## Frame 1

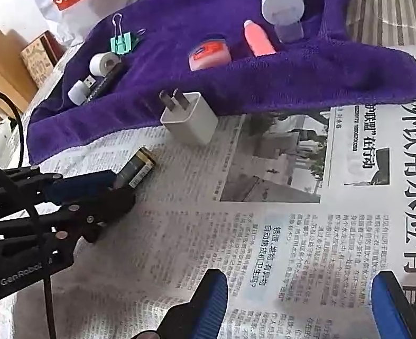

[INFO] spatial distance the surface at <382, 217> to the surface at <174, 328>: 11 cm
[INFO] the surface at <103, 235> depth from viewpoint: 23 cm
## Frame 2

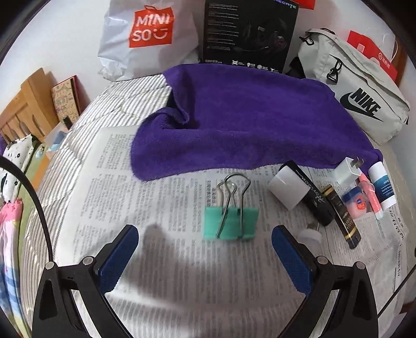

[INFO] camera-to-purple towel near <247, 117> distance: 20 cm
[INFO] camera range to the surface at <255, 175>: 16 cm
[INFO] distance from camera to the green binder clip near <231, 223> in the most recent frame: 12 cm
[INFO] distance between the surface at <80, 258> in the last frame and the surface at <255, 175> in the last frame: 19 cm
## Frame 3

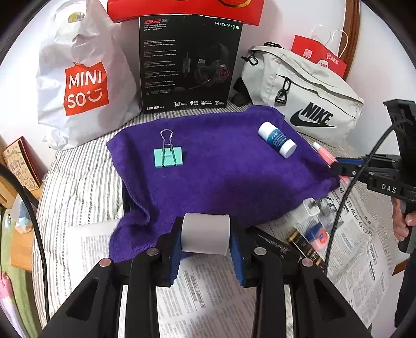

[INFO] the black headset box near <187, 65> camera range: 27 cm
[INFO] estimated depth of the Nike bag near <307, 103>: 29 cm
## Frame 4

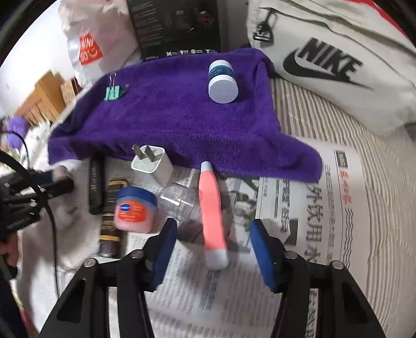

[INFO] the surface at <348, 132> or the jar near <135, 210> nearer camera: the jar near <135, 210>
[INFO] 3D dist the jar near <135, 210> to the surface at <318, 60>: 29 cm
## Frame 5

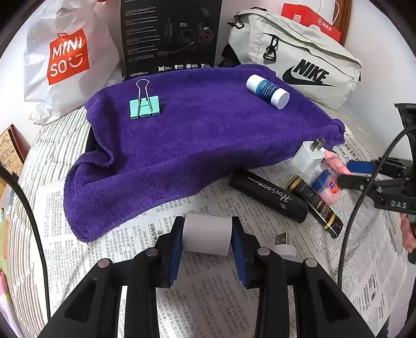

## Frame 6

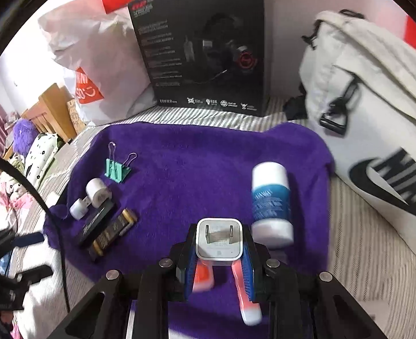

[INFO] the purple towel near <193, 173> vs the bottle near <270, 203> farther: the purple towel
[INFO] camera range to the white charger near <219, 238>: 10 cm
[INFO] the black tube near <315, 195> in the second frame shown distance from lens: 13 cm
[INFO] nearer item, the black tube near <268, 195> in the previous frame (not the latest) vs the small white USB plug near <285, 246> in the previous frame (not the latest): the small white USB plug
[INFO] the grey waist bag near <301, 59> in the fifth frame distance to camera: 26 cm
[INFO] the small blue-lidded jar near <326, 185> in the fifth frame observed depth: 14 cm
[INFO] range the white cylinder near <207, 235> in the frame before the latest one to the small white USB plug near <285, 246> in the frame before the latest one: 6 cm
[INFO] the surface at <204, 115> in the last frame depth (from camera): 30 cm
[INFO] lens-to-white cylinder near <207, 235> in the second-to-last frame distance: 10 cm
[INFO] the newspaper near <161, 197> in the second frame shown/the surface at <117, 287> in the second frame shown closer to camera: the surface at <117, 287> in the second frame shown
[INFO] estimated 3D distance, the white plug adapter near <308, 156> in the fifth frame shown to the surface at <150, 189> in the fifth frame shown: 16 cm
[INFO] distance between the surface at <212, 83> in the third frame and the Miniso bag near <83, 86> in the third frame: 27 cm
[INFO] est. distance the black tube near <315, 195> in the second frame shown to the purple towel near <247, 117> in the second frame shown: 13 cm
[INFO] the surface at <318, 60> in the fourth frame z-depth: 16 cm
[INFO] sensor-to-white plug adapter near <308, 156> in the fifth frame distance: 16 cm
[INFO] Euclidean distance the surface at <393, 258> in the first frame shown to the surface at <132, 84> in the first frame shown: 29 cm
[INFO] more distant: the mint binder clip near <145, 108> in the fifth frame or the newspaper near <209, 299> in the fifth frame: the mint binder clip
